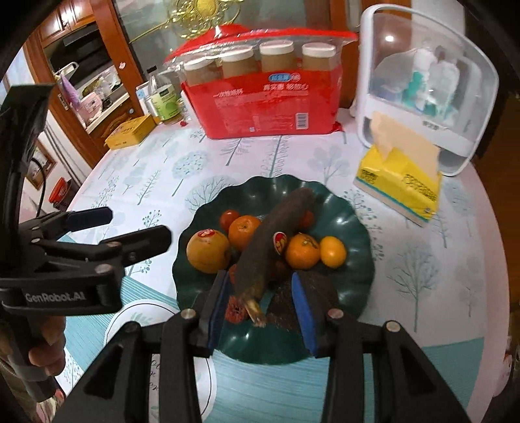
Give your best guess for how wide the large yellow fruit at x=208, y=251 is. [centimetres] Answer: 5.2 centimetres.
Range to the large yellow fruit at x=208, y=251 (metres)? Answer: 0.206 metres.
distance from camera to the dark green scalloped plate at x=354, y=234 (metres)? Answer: 0.221 metres.
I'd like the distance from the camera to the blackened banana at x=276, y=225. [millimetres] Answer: 200 millimetres.
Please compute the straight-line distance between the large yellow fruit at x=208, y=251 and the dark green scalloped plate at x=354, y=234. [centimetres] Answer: 17.1 centimetres.
